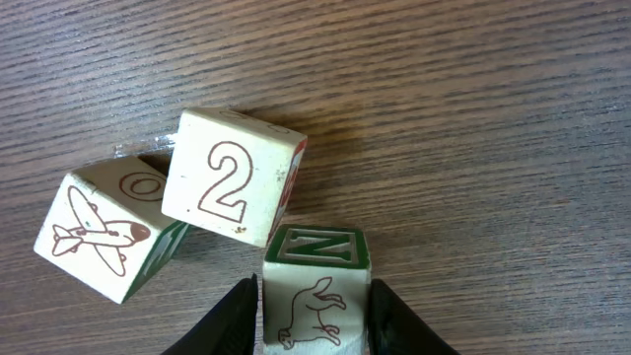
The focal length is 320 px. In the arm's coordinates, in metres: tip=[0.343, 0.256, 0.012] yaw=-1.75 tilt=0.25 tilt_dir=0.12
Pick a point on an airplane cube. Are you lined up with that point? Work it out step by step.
Airplane cube: pixel (108, 238)
Spot straight below the gripper: (311, 294)
Gap right in the image ≈ -0.056 m
Gap up in the image ≈ 0.018 m
Image right, in the arm's axes = (cos(yaw), sin(yaw)) = (cos(-1.75), sin(-1.75)) = (-0.178, -0.984)
Image up, in the arm's axes = (-sin(yaw), cos(yaw)) = (0.984, -0.178)
Move = gap right × image right + gap up × image up = -0.056 × (-0.178, -0.984) + 0.018 × (0.984, -0.178) = (0.028, 0.052) m
Target = tip + move = (0.343, 0.256) + (0.028, 0.052) = (0.371, 0.308) m
Length of the move = √(0.028² + 0.052²) = 0.059 m
Lined up (within 0.02 m)? 0.059 ≥ 0.02, so no
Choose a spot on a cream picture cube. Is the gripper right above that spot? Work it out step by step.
Cream picture cube: pixel (238, 153)
Spot straight below the gripper: (311, 294)
Gap right in the image ≈ -0.018 m
Gap up in the image ≈ 0.042 m
Image right, in the arm's axes = (cos(yaw), sin(yaw)) = (cos(-1.75), sin(-1.75)) = (-0.178, -0.984)
Image up, in the arm's axes = (-sin(yaw), cos(yaw)) = (0.984, -0.178)
Move = gap right × image right + gap up × image up = -0.018 × (-0.178, -0.984) + 0.042 × (0.984, -0.178) = (0.045, 0.010) m
Target = tip + move = (0.343, 0.256) + (0.045, 0.010) = (0.388, 0.266) m
Length of the move = √(0.045² + 0.010²) = 0.046 m
Lined up (within 0.02 m)? 0.046 ≥ 0.02, so no
